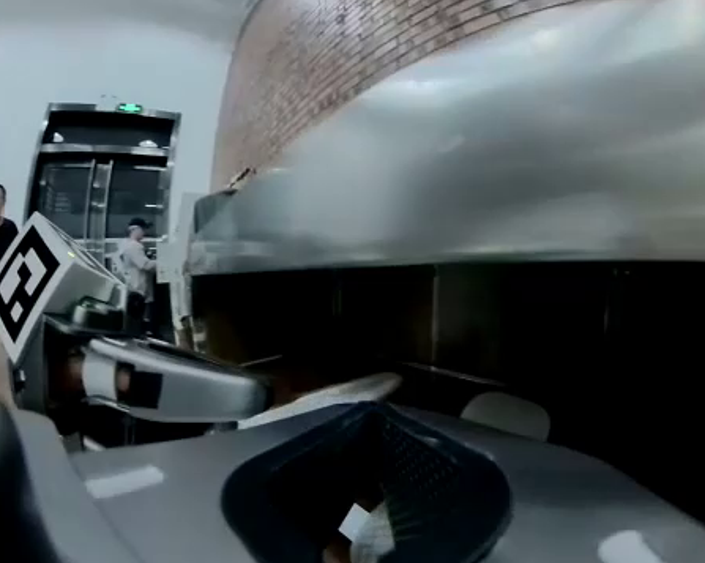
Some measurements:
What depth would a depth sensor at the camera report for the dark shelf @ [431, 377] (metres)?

0.52

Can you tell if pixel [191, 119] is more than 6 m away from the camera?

nope

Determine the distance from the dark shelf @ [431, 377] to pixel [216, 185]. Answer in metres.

3.15

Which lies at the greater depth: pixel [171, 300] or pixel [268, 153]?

pixel [171, 300]

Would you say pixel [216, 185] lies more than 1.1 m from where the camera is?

yep

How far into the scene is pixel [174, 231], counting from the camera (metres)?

2.78

